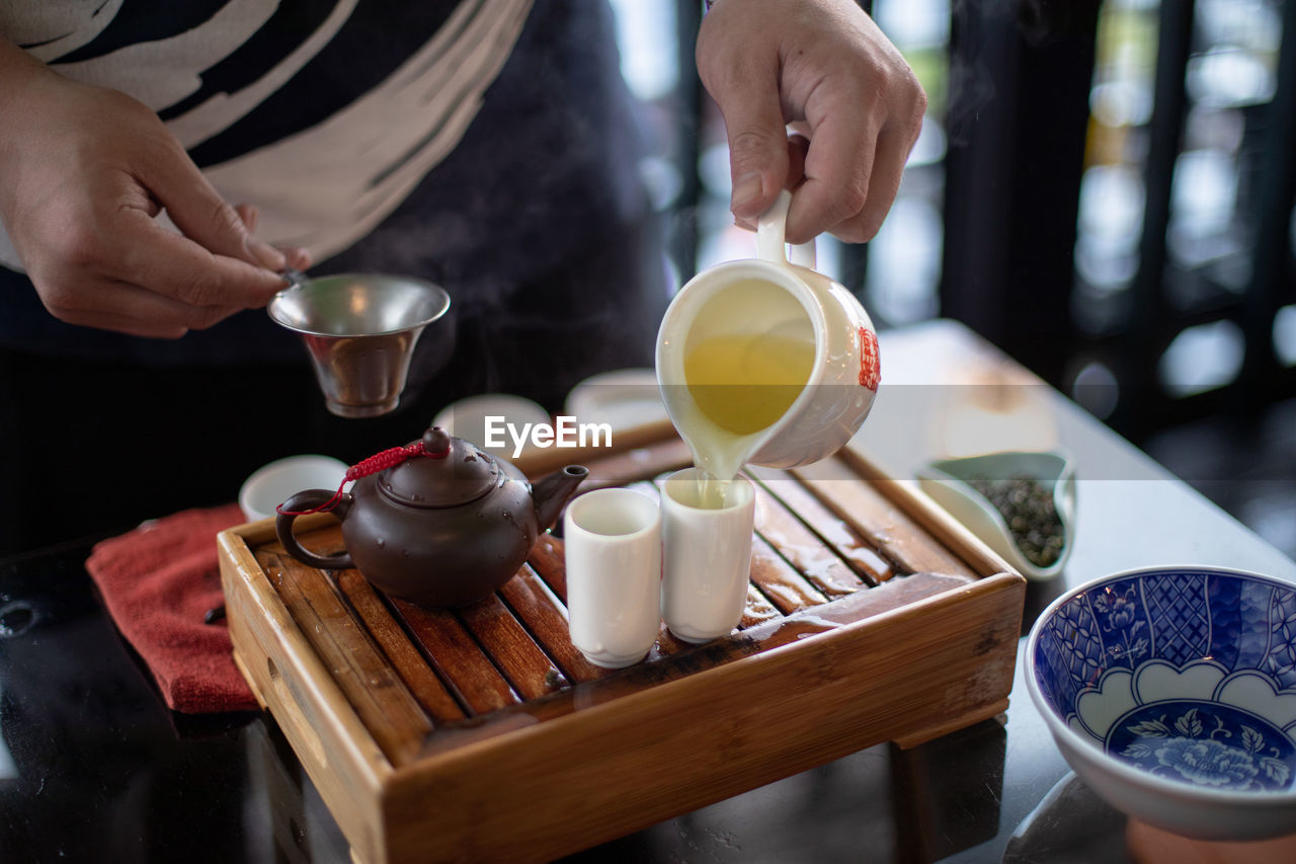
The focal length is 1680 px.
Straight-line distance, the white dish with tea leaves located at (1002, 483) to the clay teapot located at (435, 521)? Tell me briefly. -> Straight line: 32.2 cm.
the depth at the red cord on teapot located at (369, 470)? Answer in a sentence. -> I'd estimate 70.5 cm.
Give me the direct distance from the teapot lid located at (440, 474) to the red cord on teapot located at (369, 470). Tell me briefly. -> Close to 3.6 cm.
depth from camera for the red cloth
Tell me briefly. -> 80.4 cm from the camera.
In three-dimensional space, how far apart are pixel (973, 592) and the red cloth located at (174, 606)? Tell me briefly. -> Roughly 37.7 cm.
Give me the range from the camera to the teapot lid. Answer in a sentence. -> The teapot lid sits about 68.9 cm away.
